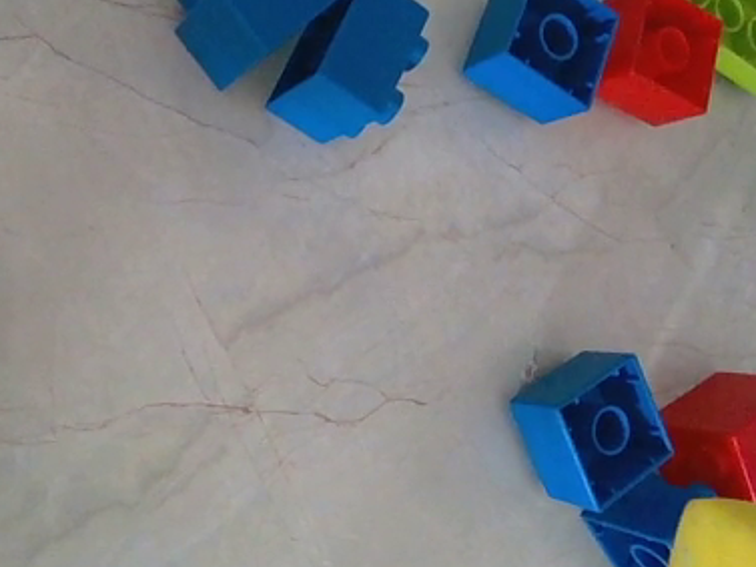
> If I push the blue lego at (544,39) from its right side, will it move toward the centre or away from the centre of the photo?
Toward the centre.
> Which thirds line would the blue lego at (544,39) have to cross the centre of the frame to reach: right or left?
Left.
> If a tool sits on the left side of the blue brick at (588,419) in the camera's view and pushes it sideways, will the blue brick at (588,419) move away from the gripper?
Yes.
> If the arm reached for the image centre instead of the blue brick at (588,419), which way would it need to shift to reach the blue brick at (588,419), right or left?
Right.
